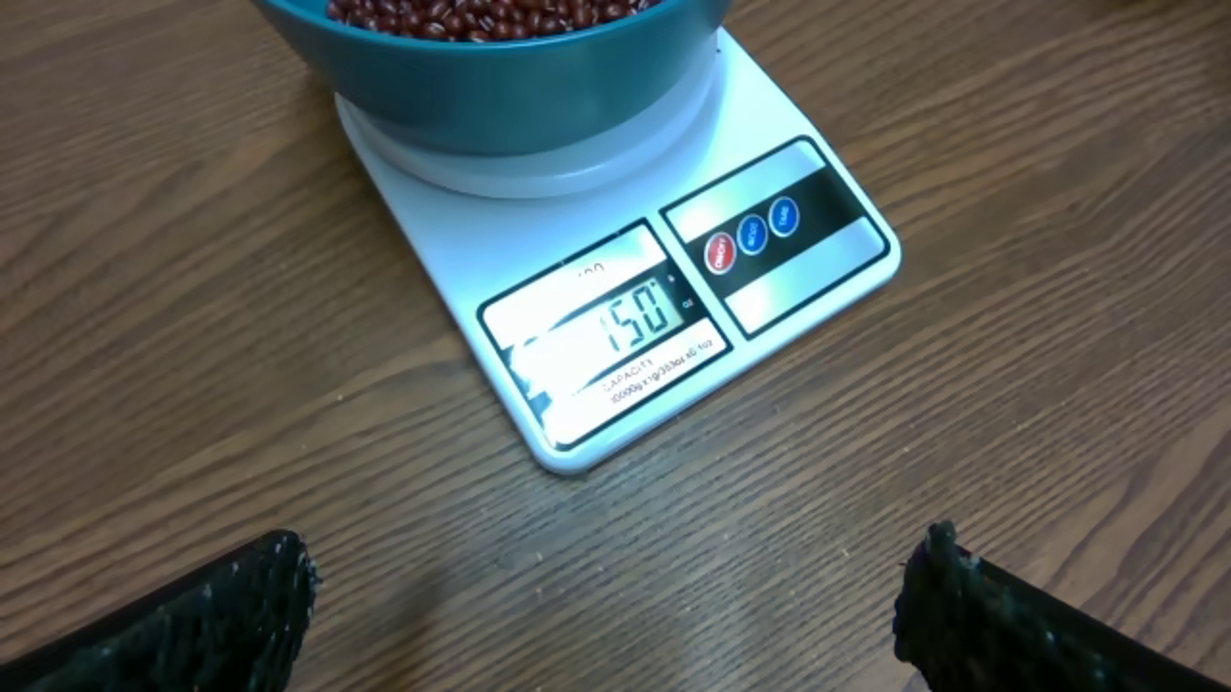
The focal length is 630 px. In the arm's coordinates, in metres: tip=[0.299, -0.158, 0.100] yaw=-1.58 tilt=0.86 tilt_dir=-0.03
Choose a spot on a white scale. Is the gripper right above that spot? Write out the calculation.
White scale: at (643, 252)
Where the gripper would land: (604, 592)
Offset right in the image ≈ 0.011 m
Offset up in the image ≈ 0.108 m
Image right, in the arm's axes = (cos(yaw), sin(yaw)) = (cos(-1.58), sin(-1.58)) = (-0.009, -1.000)
Image up, in the arm's axes = (-sin(yaw), cos(yaw)) = (1.000, -0.009)
Move = offset right · image right + offset up · image up = 0.011 · (-0.009, -1.000) + 0.108 · (1.000, -0.009) = (0.108, -0.012) m
New position = tip + move = (0.299, -0.158) + (0.108, -0.012) = (0.407, -0.170) m
Distance to move = √(0.108² + (-0.012)²) = 0.109 m
Lined up (within 0.02 m)? 0.109 ≥ 0.02, so no
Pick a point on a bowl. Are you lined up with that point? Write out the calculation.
Bowl: at (510, 97)
Where the gripper would land: (604, 592)
Offset right in the image ≈ -0.027 m
Offset up in the image ≈ 0.115 m
Image right, in the arm's axes = (cos(yaw), sin(yaw)) = (cos(-1.58), sin(-1.58)) = (-0.009, -1.000)
Image up, in the arm's axes = (-sin(yaw), cos(yaw)) = (1.000, -0.009)
Move = offset right · image right + offset up · image up = -0.027 · (-0.009, -1.000) + 0.115 · (1.000, -0.009) = (0.115, 0.026) m
New position = tip + move = (0.299, -0.158) + (0.115, 0.026) = (0.414, -0.132) m
Distance to move = √(0.115² + 0.026²) = 0.118 m
Lined up (within 0.02 m)? 0.118 ≥ 0.02, so no
